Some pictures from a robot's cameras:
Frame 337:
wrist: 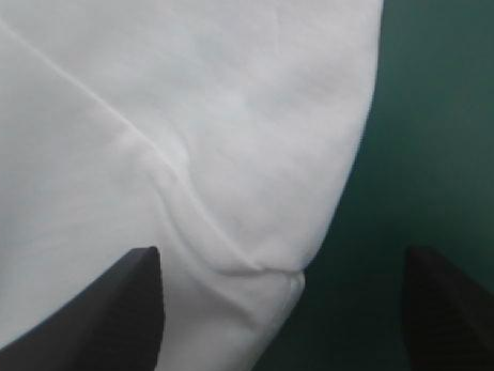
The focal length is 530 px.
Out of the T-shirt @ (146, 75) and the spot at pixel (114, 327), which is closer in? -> spot at pixel (114, 327)
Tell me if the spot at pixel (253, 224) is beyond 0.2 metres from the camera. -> No
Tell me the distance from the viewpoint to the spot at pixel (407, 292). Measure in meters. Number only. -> 0.116
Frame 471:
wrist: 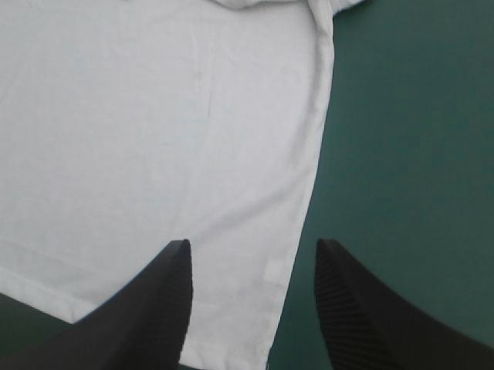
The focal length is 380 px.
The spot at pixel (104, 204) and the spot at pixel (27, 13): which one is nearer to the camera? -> spot at pixel (104, 204)
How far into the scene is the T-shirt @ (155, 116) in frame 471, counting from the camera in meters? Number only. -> 0.427
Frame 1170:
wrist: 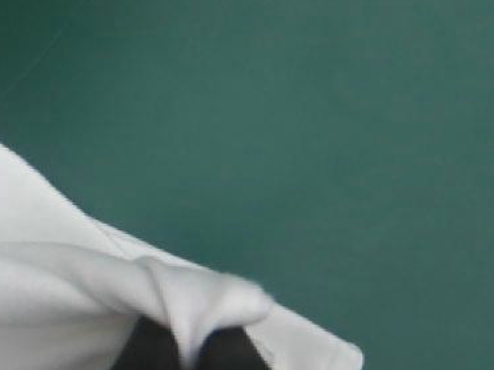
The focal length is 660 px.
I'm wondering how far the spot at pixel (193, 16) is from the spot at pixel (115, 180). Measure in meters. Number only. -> 0.060
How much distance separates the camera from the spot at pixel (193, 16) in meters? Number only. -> 0.215
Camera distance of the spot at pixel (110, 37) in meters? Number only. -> 0.212
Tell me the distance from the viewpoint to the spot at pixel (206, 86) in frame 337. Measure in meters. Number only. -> 0.144
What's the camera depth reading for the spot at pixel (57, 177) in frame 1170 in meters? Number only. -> 0.203
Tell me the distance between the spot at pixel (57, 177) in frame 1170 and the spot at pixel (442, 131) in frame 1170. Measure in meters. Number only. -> 0.124
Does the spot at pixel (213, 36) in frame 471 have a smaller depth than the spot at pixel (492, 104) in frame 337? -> No
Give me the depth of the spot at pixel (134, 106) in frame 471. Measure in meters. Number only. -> 0.433
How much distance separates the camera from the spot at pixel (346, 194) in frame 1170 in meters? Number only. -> 0.212
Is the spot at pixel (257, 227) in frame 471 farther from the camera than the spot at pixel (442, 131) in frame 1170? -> Yes
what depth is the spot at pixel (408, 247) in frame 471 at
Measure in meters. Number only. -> 0.359
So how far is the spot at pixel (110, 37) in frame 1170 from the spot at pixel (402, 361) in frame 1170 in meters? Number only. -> 0.136
